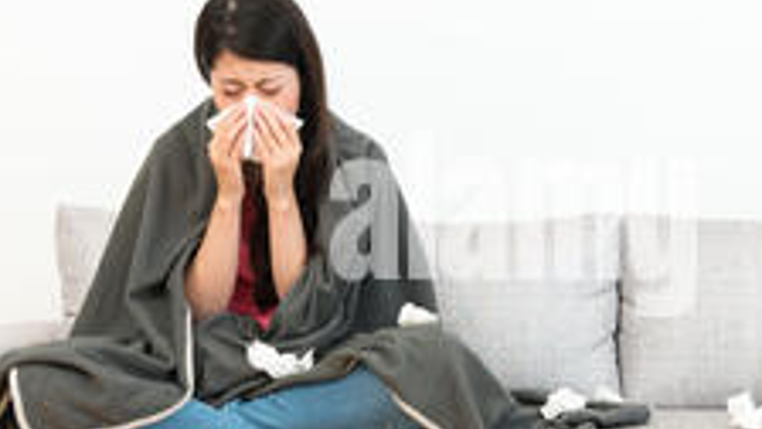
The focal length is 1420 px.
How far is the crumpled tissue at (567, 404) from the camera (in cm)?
249.6
